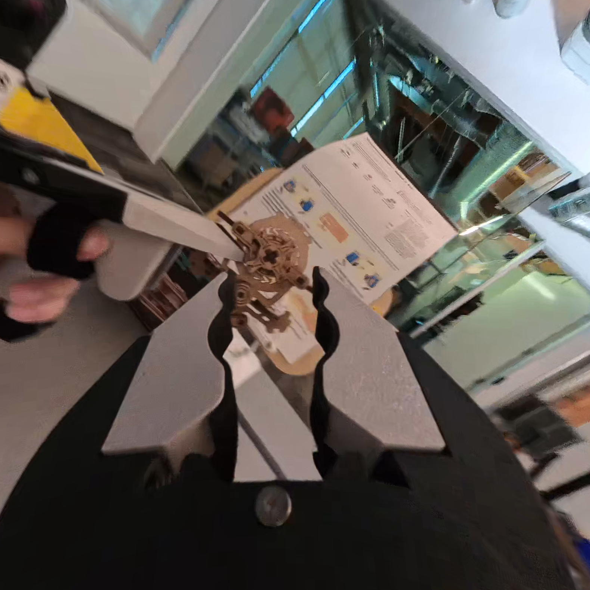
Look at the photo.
[INFO] farther from viewpoint the surface at [561, 263] vs the surface at [191, 322]: the surface at [561, 263]
[INFO] estimated 3D distance, the surface at [242, 417] to the surface at [583, 242]: 4.2 m
[INFO] the surface at [583, 242] observed depth: 3.3 m
[INFO] camera depth of the surface at [242, 417]: 0.5 m
[INFO] distance camera to the surface at [232, 85]: 3.2 m
[INFO] the surface at [511, 378] → the surface at [191, 322] length: 4.4 m
